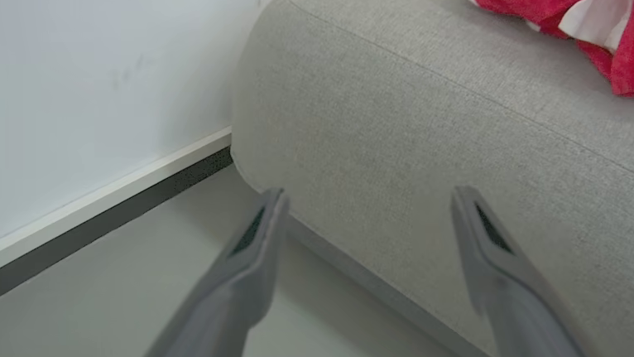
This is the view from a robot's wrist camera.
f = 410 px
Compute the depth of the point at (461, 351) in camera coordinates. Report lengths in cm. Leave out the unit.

45.5

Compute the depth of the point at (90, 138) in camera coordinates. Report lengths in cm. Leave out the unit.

46.1

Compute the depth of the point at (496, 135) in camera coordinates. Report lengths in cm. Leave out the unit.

29.9

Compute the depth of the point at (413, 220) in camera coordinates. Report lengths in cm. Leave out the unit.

35.4

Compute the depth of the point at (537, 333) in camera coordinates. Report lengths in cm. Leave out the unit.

6.1

